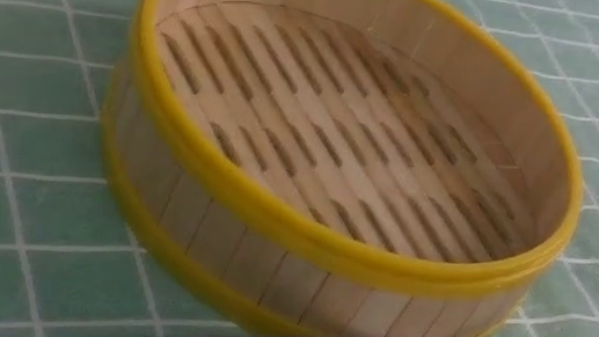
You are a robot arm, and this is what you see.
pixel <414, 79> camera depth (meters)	0.575
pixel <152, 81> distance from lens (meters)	0.423
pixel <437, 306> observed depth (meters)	0.432
